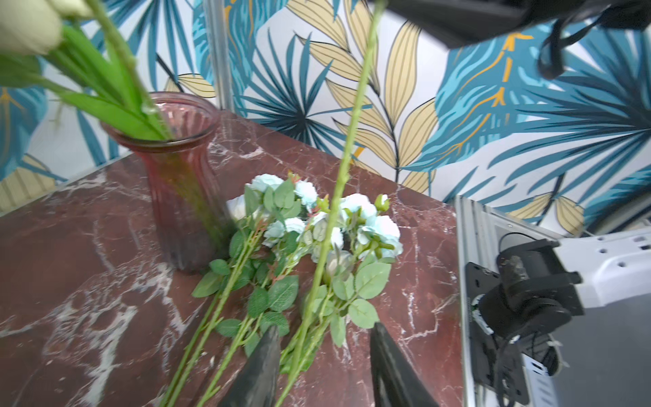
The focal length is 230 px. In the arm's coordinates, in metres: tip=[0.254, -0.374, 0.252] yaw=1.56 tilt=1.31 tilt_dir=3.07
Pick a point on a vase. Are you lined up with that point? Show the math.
Vase: at (195, 226)
Spot straight below the gripper: below the picture
Error right in the picture ≈ -0.147 m
Error up in the picture ≈ 0.172 m
Picture right, in the arm's axes = (cos(yaw), sin(yaw)) = (cos(1.56), sin(1.56)) = (0.011, 1.000)
Picture up, in the arm's axes = (-sin(yaw), cos(yaw)) = (-1.000, 0.011)
Move = error right × picture right + error up × picture up = -0.147 × (0.011, 1.000) + 0.172 × (-1.000, 0.011) = (-0.174, -0.145) m
Target = tip + move = (0.254, -0.374) + (-0.174, -0.145) = (0.080, -0.519) m
Length of the move = √((-0.174)² + (-0.145)²) = 0.226 m
Lined up (within 0.02 m)? 0.226 ≥ 0.02, so no
